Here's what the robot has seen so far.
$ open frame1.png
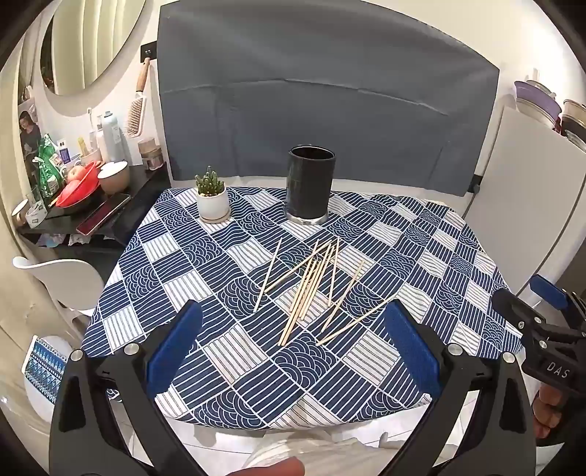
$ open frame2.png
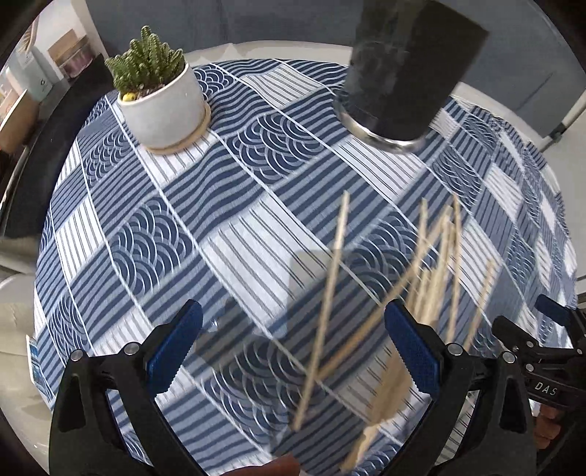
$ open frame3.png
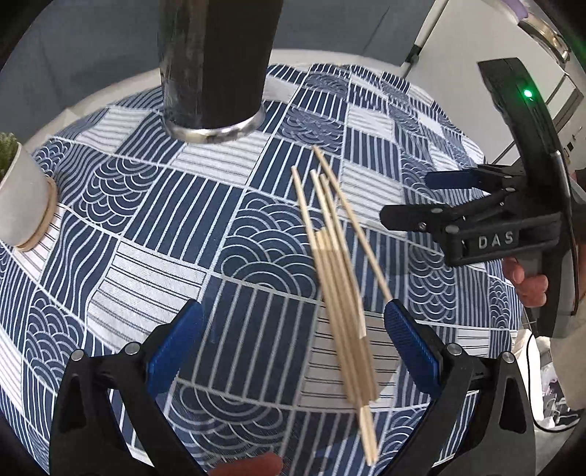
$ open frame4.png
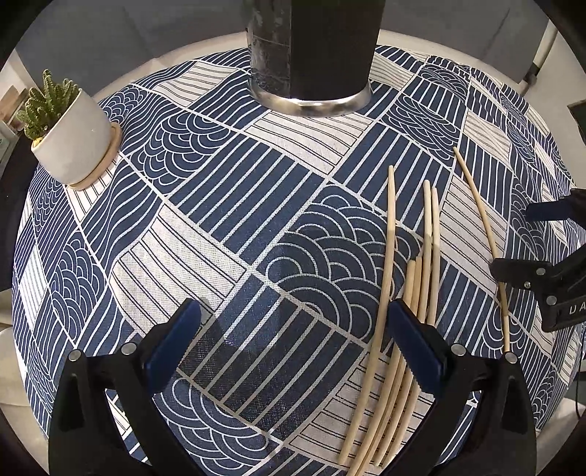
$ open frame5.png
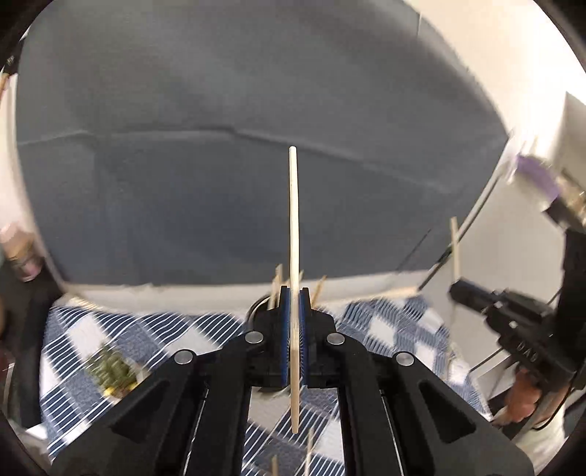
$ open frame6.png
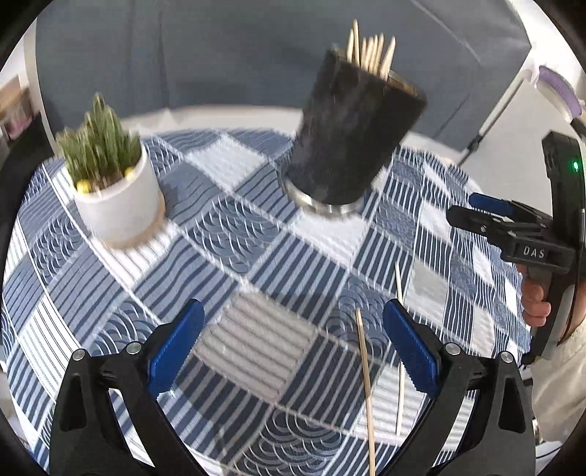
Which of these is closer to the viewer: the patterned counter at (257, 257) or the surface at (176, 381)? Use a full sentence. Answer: In the comparison between the patterned counter at (257, 257) and the surface at (176, 381), the closer to the camera is the surface at (176, 381).
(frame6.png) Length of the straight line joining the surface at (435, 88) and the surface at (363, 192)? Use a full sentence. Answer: The surface at (435, 88) and the surface at (363, 192) are 0.408 meters apart.
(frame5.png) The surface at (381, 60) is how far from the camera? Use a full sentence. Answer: Measured from the camera, the surface at (381, 60) is 0.229 meters away.
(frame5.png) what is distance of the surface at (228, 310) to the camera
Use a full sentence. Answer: The distance between the lens and the surface at (228, 310) is 0.414 meters.
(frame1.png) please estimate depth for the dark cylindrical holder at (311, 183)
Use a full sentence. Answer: The dark cylindrical holder at (311, 183) sits 0.472 meters from the camera.
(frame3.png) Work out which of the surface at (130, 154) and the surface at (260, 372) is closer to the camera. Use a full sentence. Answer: Depth-wise, of the surface at (130, 154) and the surface at (260, 372), the nearer is the surface at (260, 372).
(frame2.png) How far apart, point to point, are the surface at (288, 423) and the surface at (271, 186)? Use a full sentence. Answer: The distance of the surface at (288, 423) from the surface at (271, 186) is about 0.188 meters.
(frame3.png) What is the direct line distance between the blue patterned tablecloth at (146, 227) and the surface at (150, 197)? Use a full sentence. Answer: distance from the blue patterned tablecloth at (146, 227) to the surface at (150, 197) is roughly 0.027 meters
